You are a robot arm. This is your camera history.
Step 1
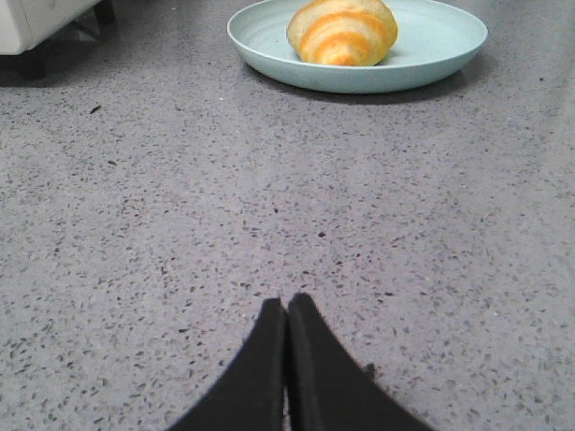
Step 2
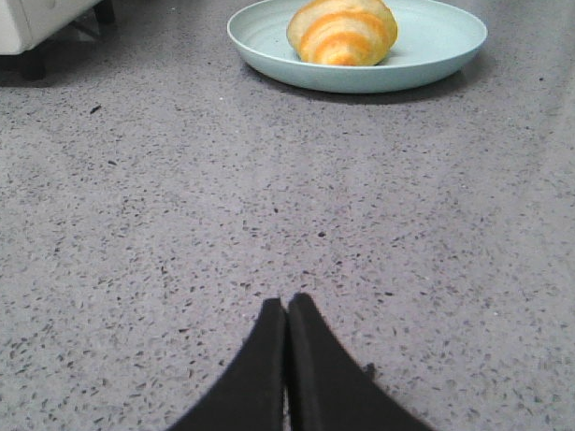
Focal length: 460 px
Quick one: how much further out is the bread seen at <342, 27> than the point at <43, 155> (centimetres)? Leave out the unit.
5.8

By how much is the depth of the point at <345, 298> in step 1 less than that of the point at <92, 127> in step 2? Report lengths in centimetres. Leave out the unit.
11.0

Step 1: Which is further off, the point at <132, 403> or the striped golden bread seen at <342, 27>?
striped golden bread seen at <342, 27>

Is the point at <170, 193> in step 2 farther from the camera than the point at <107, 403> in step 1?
Yep

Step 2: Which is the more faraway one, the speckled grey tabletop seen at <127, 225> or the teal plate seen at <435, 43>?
teal plate

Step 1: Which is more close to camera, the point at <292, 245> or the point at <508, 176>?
point at <292, 245>

